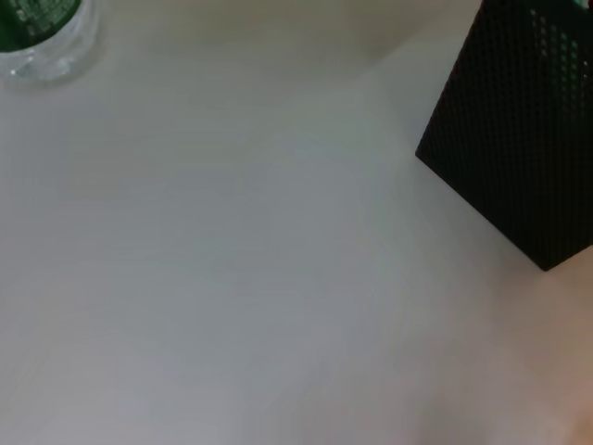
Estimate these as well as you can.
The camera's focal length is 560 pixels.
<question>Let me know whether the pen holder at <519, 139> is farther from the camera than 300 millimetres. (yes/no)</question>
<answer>No</answer>
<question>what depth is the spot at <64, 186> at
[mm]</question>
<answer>231 millimetres</answer>
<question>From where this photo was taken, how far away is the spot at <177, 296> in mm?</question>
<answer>217 millimetres</answer>
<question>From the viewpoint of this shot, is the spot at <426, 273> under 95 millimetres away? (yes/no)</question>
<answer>No</answer>
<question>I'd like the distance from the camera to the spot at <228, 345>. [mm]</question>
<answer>211 millimetres</answer>
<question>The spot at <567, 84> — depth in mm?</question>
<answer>146 millimetres</answer>
